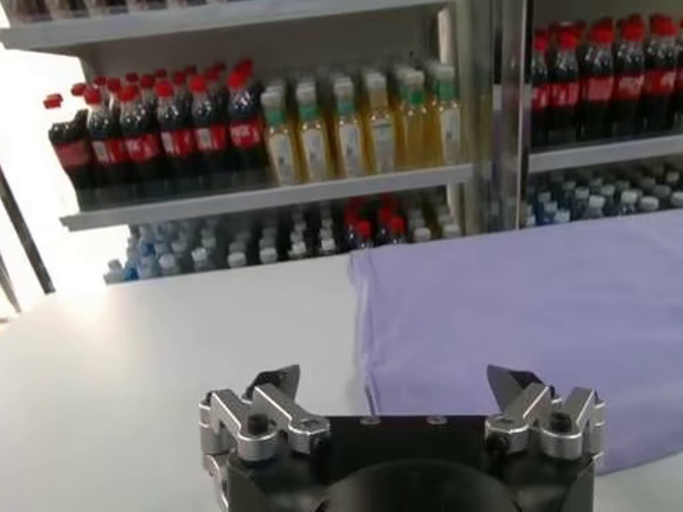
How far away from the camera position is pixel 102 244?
1.67m

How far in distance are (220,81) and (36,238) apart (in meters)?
1.14

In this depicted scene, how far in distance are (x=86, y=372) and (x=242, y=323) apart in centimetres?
12.3

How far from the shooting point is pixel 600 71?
938 millimetres

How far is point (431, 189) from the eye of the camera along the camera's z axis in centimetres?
122.9

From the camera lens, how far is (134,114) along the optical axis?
3.070 ft

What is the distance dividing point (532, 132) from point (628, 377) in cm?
81.5

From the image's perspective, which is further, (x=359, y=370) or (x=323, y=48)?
(x=323, y=48)

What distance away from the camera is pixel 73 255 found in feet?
5.61

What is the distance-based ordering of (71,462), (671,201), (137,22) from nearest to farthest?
(71,462) < (137,22) < (671,201)

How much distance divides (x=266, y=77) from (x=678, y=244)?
39.08 inches

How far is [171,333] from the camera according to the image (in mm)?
399

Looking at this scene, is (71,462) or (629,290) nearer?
(71,462)

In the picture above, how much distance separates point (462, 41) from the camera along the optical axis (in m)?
0.94

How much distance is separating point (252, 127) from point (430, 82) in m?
0.39

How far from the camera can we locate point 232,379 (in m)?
0.34

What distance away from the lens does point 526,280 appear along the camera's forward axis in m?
0.40

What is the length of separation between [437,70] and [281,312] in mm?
738

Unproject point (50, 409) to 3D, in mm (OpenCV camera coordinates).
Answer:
(-205, 109, 332)

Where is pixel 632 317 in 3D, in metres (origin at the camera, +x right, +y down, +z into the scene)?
(0.220, 0.047, 0.334)

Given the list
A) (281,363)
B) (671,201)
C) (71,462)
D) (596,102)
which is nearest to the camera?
(71,462)

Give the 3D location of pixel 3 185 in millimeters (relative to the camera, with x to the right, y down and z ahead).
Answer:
(-621, -129, 874)

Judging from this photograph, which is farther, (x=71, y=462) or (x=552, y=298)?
(x=552, y=298)
